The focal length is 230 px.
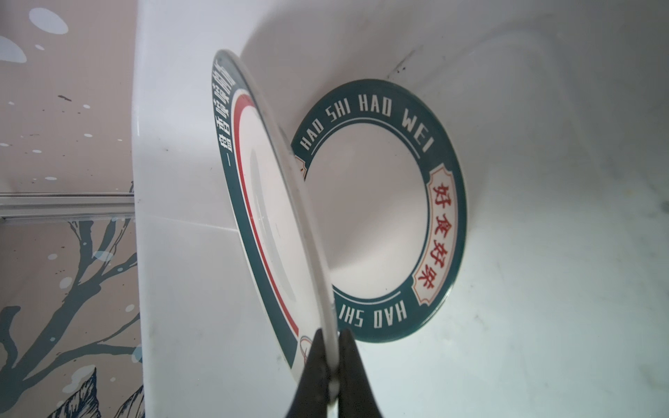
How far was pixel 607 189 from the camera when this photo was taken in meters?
0.10

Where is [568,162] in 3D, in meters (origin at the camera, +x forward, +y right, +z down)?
(0.105, 0.106, -0.018)

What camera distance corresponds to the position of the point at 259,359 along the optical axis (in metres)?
0.21

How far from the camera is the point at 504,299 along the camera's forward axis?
0.12 meters

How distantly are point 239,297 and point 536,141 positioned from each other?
0.23m

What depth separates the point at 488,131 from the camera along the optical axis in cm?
12.7

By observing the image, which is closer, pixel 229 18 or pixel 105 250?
pixel 229 18

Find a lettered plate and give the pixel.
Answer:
[376,213]

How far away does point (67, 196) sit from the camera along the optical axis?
457 mm

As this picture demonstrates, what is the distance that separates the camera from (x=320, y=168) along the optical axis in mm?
208

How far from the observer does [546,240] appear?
0.11 m

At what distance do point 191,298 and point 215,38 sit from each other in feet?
0.57

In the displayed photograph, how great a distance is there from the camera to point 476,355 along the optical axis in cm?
13.5

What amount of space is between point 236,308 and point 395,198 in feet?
0.53

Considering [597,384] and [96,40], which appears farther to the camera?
[96,40]

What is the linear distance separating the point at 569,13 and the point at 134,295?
0.71m

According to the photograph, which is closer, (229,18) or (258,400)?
(229,18)

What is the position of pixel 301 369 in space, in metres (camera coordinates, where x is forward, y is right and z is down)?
(0.151, -0.021, 0.099)
